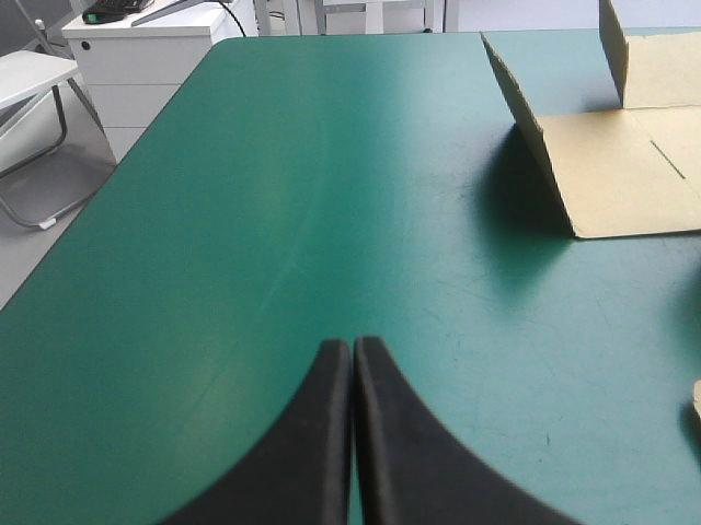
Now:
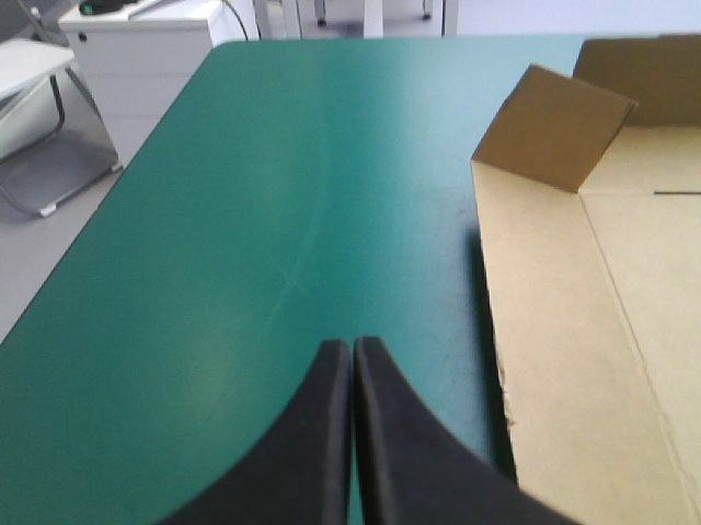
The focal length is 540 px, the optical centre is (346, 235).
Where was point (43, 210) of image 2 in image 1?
[42, 223]
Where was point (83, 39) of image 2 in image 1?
[86, 48]
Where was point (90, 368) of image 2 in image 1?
[79, 350]
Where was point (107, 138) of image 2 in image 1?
[109, 151]
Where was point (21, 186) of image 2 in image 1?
[22, 197]
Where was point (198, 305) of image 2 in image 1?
[192, 288]
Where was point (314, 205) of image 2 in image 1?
[313, 191]
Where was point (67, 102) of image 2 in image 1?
[69, 114]
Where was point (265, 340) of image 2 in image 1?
[261, 322]
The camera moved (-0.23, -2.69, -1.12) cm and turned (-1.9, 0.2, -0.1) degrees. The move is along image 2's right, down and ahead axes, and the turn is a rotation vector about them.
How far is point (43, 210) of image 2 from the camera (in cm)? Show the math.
Match in image 1: (42, 223)
Lens distortion: small
With the camera's turn undone = (42, 223) rotated by (1.9, -0.2, 0.1) degrees = (39, 204)
Shift in y = 204 - 210 = -6 px, too small to triangulate
Depth ~ 191.8 cm
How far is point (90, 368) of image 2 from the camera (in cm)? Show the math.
Match in image 1: (79, 350)
Lens distortion: small
With the camera's turn undone = (79, 350) rotated by (1.9, -0.2, 0.1) degrees = (78, 331)
Shift in y = 331 - 368 = -37 px
Pixels from centre = 331 - 235 = 96 px
Depth = (focal length * move down - pixels from centre * move ahead) / shift = (540 * (-2.69) - 96 * (-1.12)) / (-37) = (-1452.6 - (-107.52)) / (-37) = -1345.08 / (-37) = 36.4 cm
